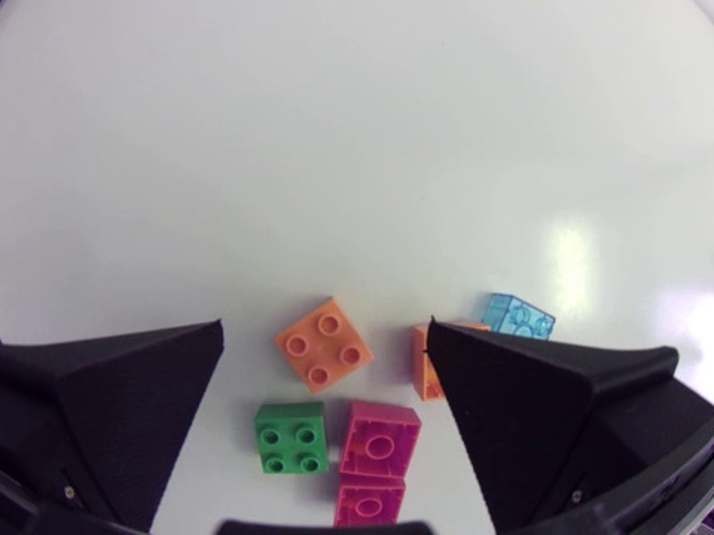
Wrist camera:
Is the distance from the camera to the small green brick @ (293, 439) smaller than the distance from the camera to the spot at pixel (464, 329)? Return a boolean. false
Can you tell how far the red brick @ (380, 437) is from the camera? ~5.6 inches
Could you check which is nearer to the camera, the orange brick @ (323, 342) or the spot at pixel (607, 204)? the orange brick @ (323, 342)
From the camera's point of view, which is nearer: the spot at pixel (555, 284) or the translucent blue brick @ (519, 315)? the translucent blue brick @ (519, 315)
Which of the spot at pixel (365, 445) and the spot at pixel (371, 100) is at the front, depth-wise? the spot at pixel (365, 445)
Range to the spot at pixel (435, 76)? ~6.5 inches
